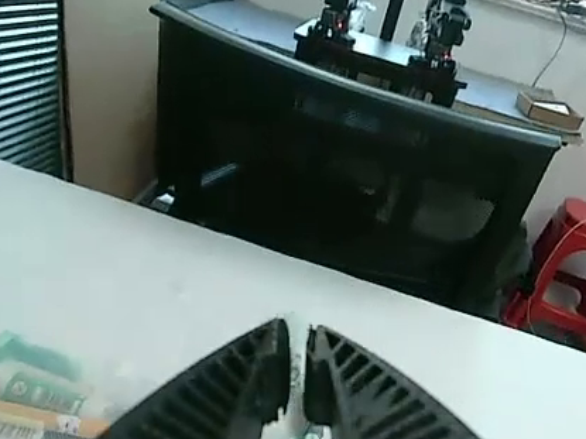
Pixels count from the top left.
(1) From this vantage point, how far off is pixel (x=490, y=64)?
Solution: 2.25 m
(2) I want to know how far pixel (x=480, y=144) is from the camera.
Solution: 0.63 m
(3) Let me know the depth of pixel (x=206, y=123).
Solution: 0.74 m
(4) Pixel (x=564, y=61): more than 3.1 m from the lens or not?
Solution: Nope
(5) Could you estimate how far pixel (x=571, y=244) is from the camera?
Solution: 2.05 m
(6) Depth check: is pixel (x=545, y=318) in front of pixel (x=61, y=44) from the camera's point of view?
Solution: Nope
